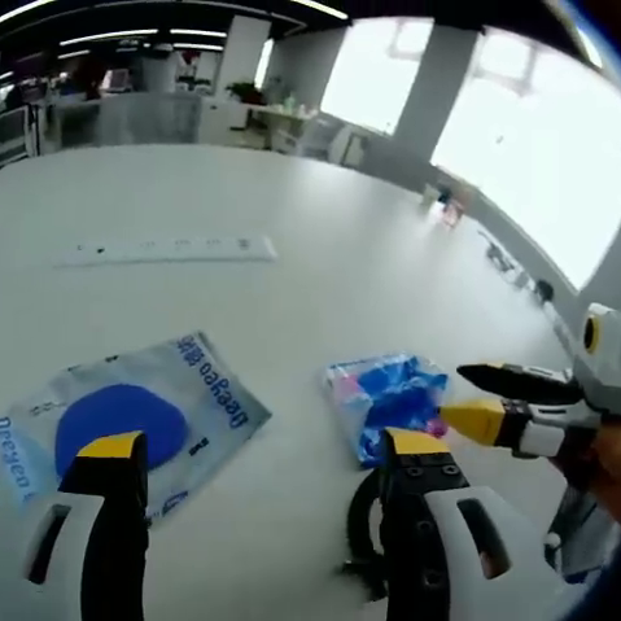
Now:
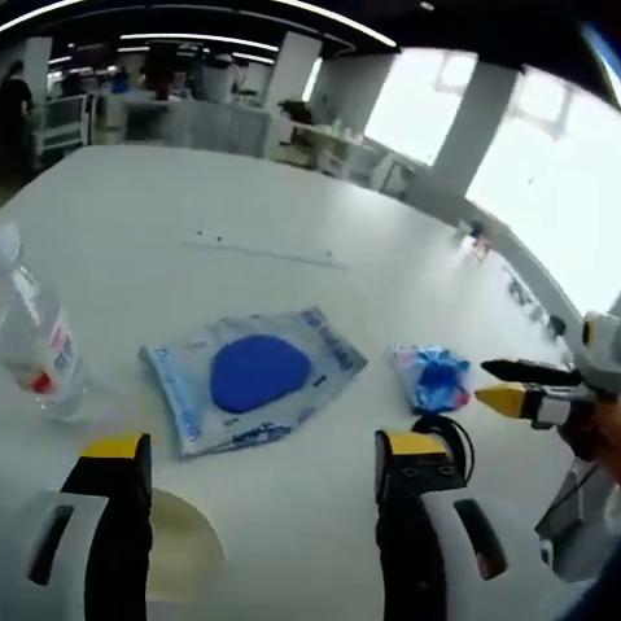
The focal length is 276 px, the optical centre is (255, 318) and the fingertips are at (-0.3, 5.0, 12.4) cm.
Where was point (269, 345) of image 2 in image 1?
[127, 399]
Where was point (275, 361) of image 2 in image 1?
[135, 422]
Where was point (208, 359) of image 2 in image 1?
[53, 427]
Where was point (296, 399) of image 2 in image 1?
[162, 479]
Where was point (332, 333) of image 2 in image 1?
[218, 371]
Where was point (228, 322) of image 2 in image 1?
[78, 371]
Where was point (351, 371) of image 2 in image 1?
[247, 428]
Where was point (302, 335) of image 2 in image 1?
[175, 378]
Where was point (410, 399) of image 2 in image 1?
[352, 449]
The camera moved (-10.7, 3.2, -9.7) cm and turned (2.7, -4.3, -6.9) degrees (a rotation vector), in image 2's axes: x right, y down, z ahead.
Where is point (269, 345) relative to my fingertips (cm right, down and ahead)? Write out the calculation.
Same point in image 1: (127, 399)
Lens distortion: too large to triangulate
Depth ≈ 29.0 cm
Right of the camera = (x - centre x) × depth / focal length = (269 - 255) × 29.0 / 276 = 1.5 cm
Down from the camera = (y - centre y) × depth / focal length = (345 - 318) × 29.0 / 276 = 2.8 cm
Offset = (right, down, depth) - fingertips = (1.5, 2.8, 29.0) - (-0.3, 5.0, 12.4) = (1.8, -2.2, 16.6) cm
Between the fingers? no
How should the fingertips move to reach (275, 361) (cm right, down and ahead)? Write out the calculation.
Same point in image 1: (135, 422)
Lens distortion: too large to triangulate
Depth ≈ 27.8 cm
Right of the camera = (x - centre x) × depth / focal length = (275 - 255) × 27.8 / 276 = 2.0 cm
Down from the camera = (y - centre y) × depth / focal length = (361 - 318) × 27.8 / 276 = 4.3 cm
Offset = (right, down, depth) - fingertips = (2.0, 4.3, 27.8) - (-0.3, 5.0, 12.4) = (2.3, -0.7, 15.4) cm
Between the fingers? no
